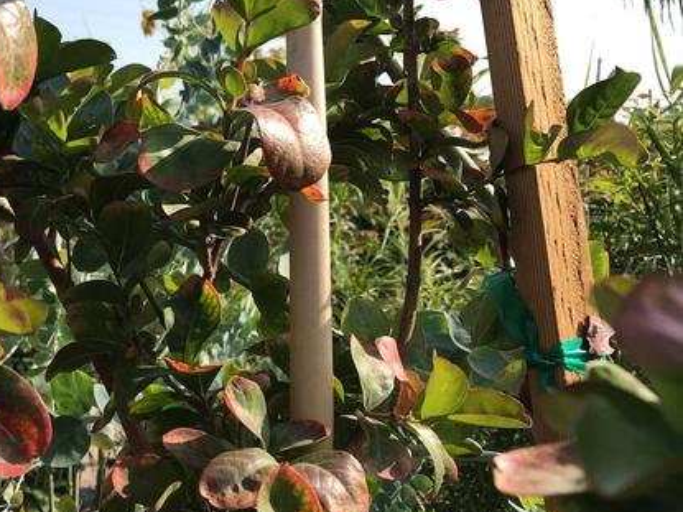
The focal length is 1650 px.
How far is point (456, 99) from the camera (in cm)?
94.1
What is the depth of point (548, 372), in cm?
93.2
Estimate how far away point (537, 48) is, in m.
0.954
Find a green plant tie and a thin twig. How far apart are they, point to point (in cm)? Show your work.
Green plant tie: at (530, 331), depth ≈ 94.2 cm
Thin twig: at (415, 152), depth ≈ 94.3 cm
Offset in the image plane ≈ 12.1 cm
Depth offset = 94.3 − 94.2 = 0.1 cm
Straight-line distance = √(offset in the image plane² + depth offset²) = √(12.1² + 0.1²) = 12.1 cm
